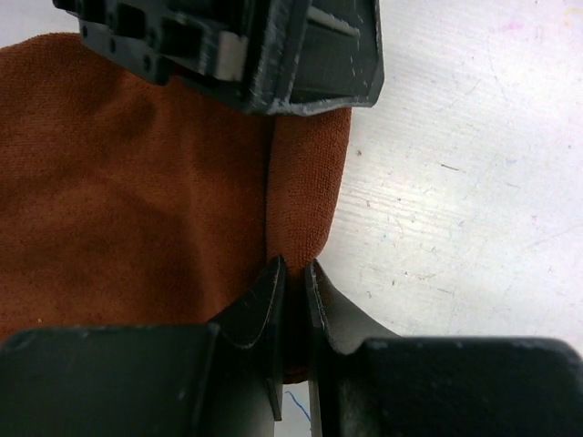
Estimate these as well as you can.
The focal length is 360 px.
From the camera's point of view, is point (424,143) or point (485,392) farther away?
point (424,143)
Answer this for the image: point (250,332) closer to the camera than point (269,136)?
Yes.
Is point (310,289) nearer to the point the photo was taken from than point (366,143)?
Yes.
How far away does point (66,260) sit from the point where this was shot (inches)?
About 6.6 inches.
